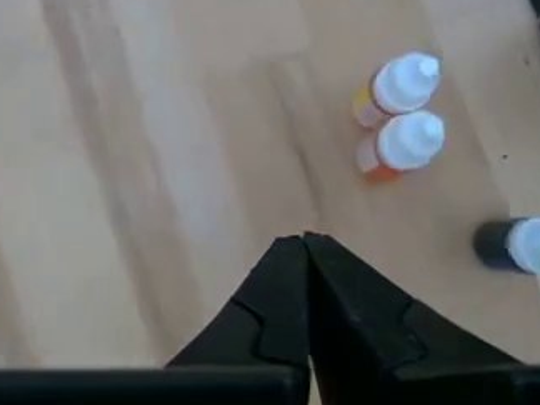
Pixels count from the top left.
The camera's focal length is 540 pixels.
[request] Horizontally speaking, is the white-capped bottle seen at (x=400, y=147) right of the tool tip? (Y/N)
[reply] Y.
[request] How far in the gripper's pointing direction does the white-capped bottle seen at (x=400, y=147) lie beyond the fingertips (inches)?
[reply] About 2.2 inches.
